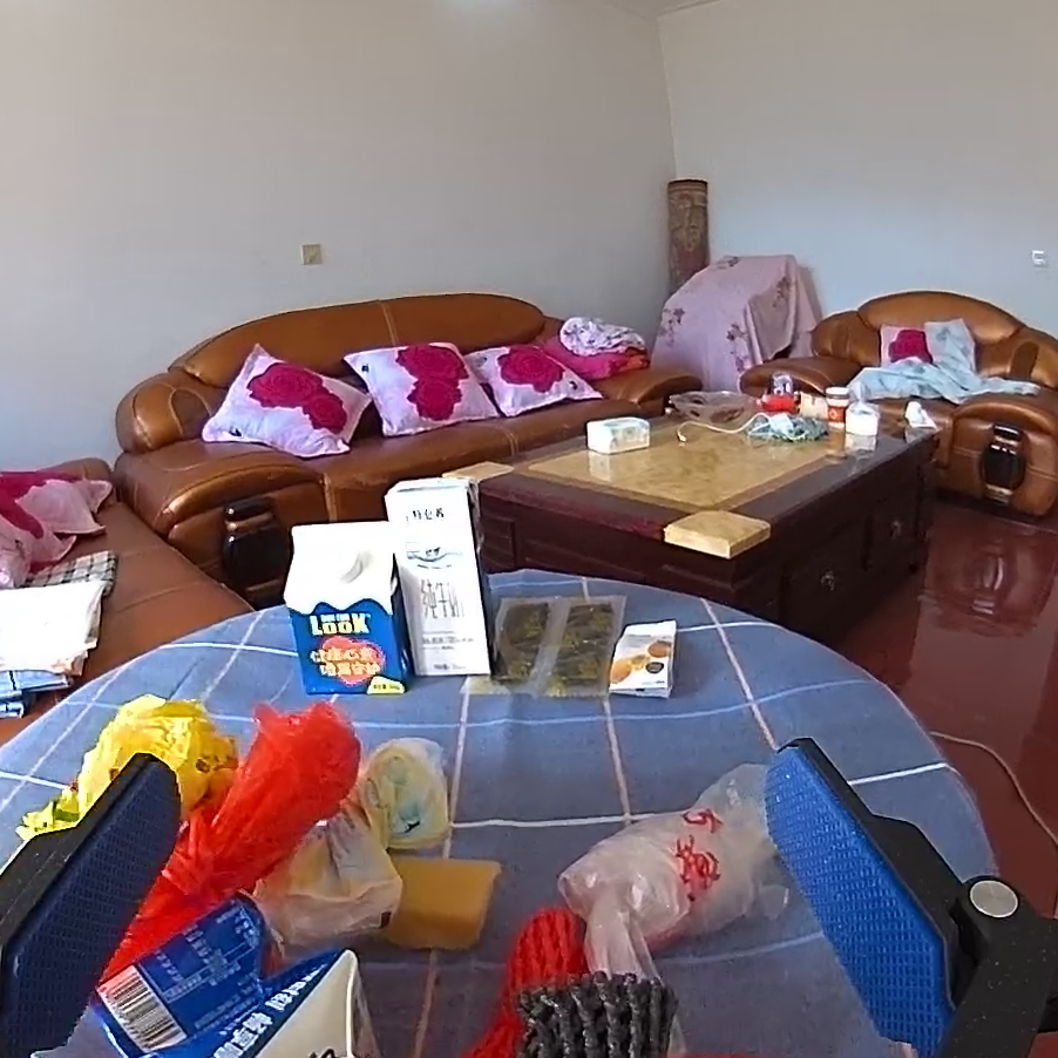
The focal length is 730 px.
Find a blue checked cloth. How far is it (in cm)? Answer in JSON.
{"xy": [2, 692], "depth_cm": 86.1}
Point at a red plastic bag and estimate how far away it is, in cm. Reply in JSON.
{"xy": [296, 777], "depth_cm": 22.9}
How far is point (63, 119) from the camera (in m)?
2.086
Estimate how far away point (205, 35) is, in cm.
232.2
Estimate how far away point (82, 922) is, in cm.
7.4
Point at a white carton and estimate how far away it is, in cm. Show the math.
Position in the image: (432, 513)
Endpoints: (428, 479), (447, 674)
Size in the image = sqrt((447 - 428)^2 + (674 - 479)^2) = 196 px
True size: about 13.3 cm
Depth = focal length * true size / size in the image = 730 * 13.3 / 196 = 49.5 cm
